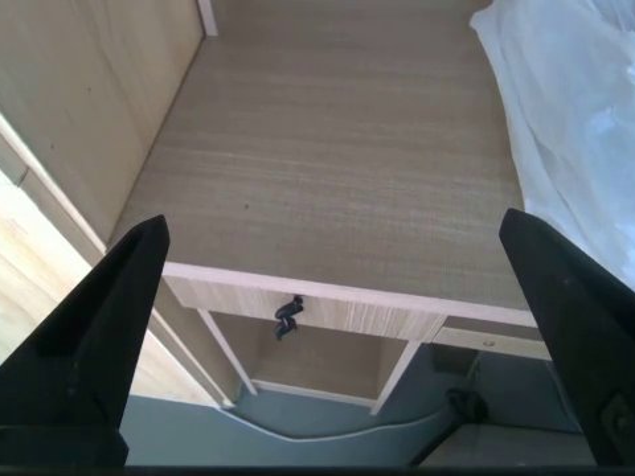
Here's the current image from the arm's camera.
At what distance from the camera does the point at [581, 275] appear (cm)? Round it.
around 10 cm
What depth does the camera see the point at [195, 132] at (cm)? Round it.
around 44 cm
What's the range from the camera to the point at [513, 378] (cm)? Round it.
around 98 cm
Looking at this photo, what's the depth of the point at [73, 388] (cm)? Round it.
around 7 cm
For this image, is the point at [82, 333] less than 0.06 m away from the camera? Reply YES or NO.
NO
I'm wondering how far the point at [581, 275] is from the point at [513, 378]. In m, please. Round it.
around 1.01 m
